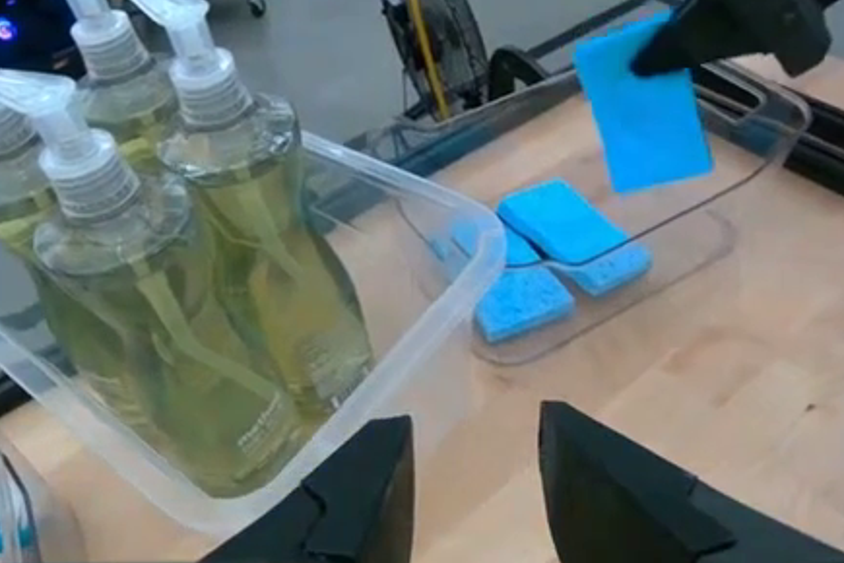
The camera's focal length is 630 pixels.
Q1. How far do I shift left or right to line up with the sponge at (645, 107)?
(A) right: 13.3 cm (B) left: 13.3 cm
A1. (A)

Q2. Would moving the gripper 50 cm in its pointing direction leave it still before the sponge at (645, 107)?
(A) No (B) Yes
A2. (A)

